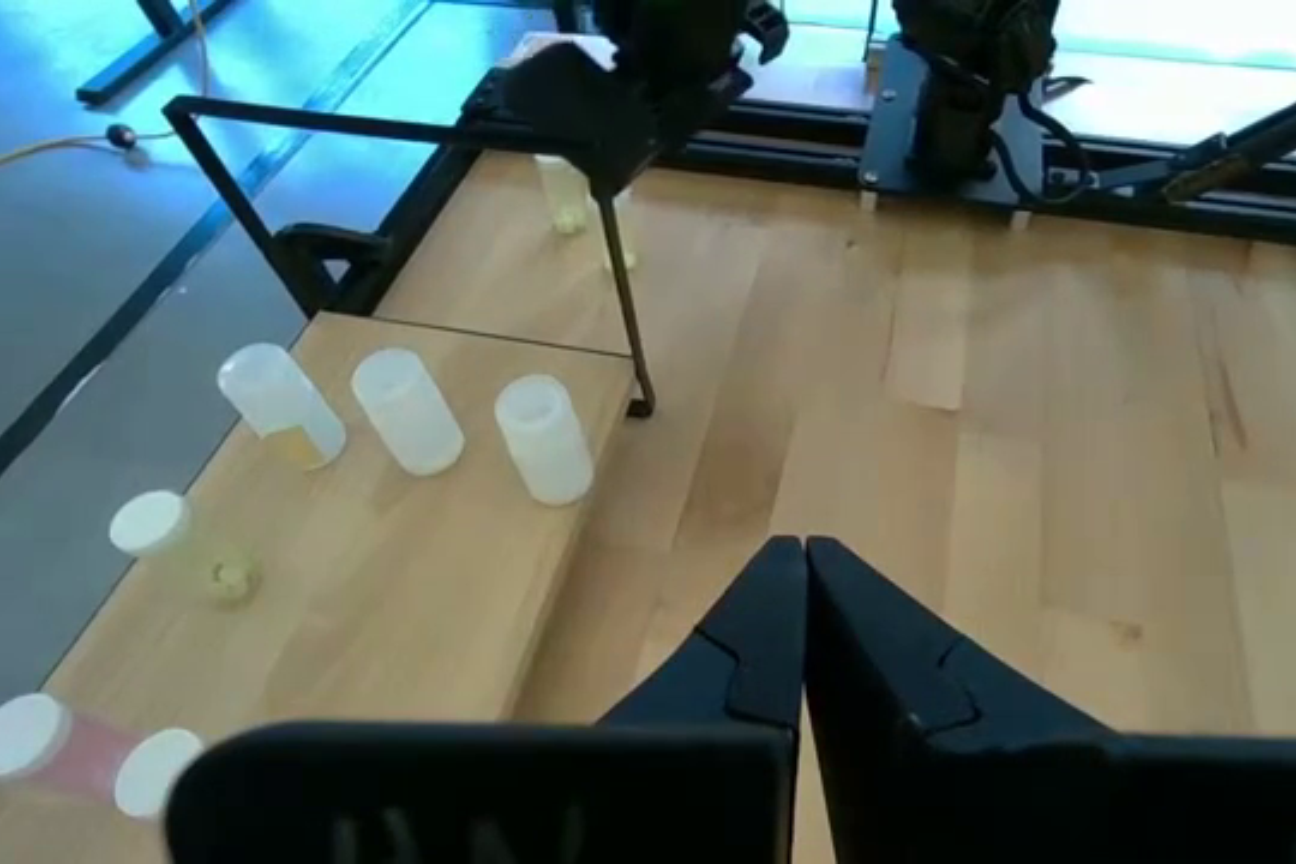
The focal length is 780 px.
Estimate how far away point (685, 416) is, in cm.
45.7
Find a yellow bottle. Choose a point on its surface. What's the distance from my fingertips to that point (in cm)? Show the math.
Where the fingertips would meet: at (803, 575), depth ≈ 11.0 cm
Yellow bottle: at (164, 538), depth ≈ 30.1 cm
Ahead = object depth − fingertip depth = 30.1 − 11.0 = 19.1 cm
Right of the fingertips ≈ -23.2 cm
Down from the fingertips ≈ 2.0 cm
Straight-line distance = √(ahead² + right² + down²) = √(19.1² + (-23.2)² + 2.0²) = 30.1 cm
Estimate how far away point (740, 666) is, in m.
0.067
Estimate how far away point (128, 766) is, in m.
0.247
